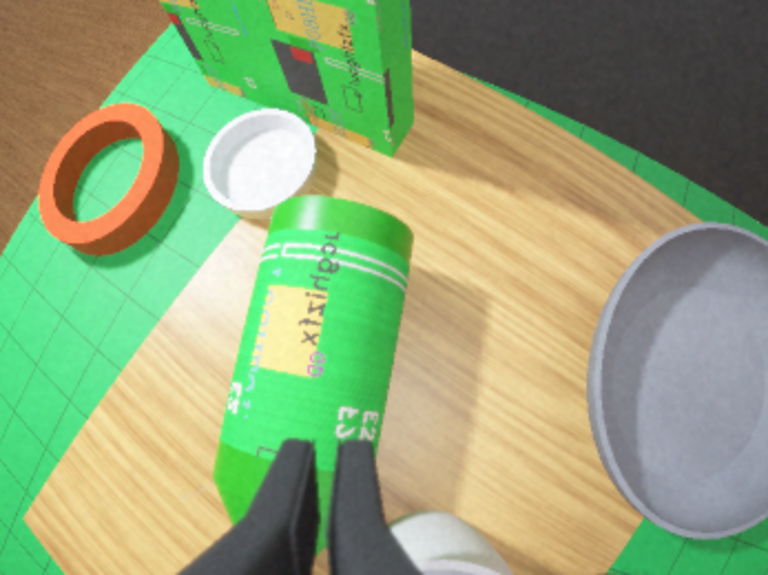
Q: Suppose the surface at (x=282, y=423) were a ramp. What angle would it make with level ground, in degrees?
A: 0 degrees
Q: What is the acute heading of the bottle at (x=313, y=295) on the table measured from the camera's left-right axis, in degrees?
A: 80 degrees
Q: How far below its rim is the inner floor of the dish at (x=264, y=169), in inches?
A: 0.6 inches
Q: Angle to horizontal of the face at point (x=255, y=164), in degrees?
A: 0 degrees
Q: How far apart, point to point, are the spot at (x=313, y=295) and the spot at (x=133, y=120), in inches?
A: 7.7 inches
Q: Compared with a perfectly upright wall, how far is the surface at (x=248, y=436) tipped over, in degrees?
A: 68 degrees
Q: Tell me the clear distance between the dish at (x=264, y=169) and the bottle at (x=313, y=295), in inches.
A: 0.8 inches
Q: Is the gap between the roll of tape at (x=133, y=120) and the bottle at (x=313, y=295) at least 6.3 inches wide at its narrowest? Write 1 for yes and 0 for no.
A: 0
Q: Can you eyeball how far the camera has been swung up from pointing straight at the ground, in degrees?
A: 15 degrees
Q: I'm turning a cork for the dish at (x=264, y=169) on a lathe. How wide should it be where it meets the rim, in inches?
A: 2.4 inches
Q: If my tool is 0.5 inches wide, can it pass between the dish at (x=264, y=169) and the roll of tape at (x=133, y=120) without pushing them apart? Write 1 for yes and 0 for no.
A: 1
